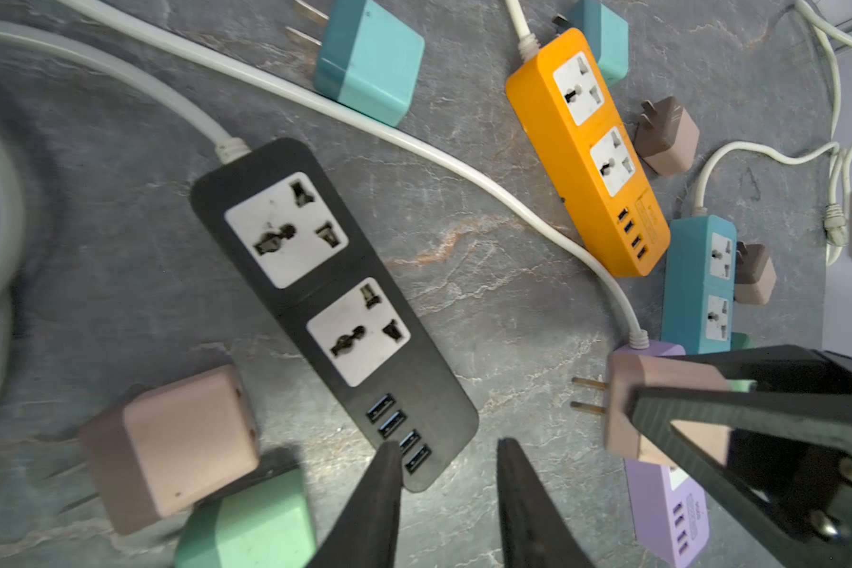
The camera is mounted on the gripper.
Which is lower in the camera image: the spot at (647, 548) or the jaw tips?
The spot at (647, 548).
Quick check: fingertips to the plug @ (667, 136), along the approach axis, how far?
20.8 cm.
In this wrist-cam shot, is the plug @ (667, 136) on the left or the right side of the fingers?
Right.
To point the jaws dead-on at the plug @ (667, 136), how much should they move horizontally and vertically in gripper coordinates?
Right by 18.0 cm, up by 6.7 cm.
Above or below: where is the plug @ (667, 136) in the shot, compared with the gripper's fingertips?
Above.
